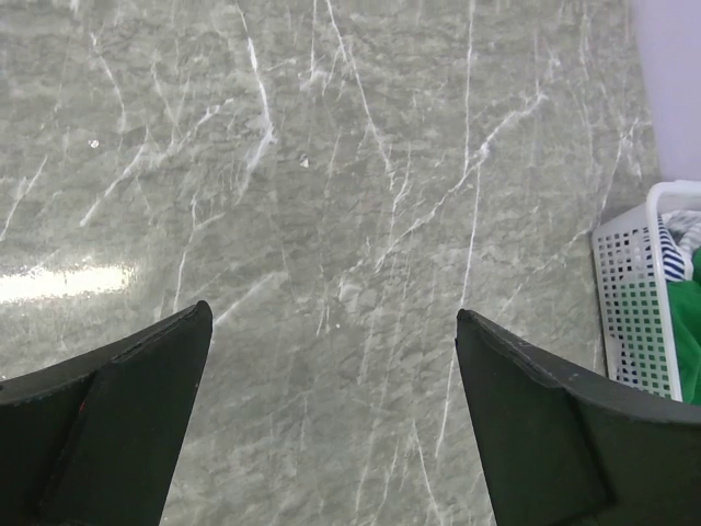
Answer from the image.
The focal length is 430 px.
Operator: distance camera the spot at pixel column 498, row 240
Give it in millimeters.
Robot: 510
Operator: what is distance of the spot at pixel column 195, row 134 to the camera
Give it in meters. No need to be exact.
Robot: 0.37
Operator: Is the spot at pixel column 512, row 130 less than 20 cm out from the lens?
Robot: No
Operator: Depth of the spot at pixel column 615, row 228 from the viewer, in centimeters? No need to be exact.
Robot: 53
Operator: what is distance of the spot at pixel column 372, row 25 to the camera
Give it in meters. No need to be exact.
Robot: 0.47
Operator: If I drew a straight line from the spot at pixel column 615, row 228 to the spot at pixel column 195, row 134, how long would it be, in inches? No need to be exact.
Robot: 20
